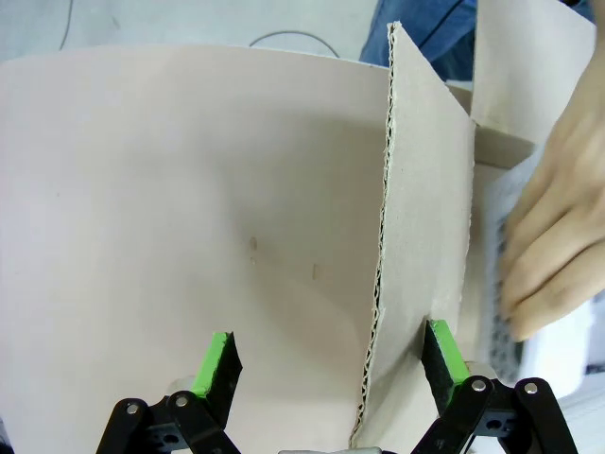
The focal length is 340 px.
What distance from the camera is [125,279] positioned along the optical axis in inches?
10.62

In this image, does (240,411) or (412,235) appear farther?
(240,411)

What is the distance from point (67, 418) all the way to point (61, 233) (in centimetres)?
20.2

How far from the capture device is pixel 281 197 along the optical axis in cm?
28.1

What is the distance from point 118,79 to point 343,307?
0.288 metres

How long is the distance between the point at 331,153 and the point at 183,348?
212 millimetres

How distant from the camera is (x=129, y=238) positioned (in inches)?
10.57

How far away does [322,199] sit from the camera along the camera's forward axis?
0.285 meters

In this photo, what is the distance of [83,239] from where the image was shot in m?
0.263

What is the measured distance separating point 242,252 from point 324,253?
0.225 feet

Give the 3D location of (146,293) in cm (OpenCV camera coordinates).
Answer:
(-13.4, 5.3, 27.3)

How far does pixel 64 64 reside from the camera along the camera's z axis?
249 mm

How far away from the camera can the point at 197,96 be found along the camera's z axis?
268 millimetres

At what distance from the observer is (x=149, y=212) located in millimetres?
269

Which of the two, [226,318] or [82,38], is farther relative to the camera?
[82,38]

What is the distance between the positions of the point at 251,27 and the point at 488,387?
131.7 centimetres

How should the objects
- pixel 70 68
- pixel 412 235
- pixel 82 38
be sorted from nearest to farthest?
pixel 412 235 < pixel 70 68 < pixel 82 38

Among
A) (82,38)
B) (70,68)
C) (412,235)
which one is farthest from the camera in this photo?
(82,38)

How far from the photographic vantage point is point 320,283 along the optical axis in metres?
0.289

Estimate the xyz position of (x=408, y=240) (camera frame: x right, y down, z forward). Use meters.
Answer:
(0.043, 0.003, 0.133)

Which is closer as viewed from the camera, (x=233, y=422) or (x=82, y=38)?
(x=233, y=422)

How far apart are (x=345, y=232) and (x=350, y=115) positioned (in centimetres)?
10.1

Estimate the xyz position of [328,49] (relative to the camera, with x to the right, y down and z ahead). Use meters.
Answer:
(0.096, -0.670, 1.140)
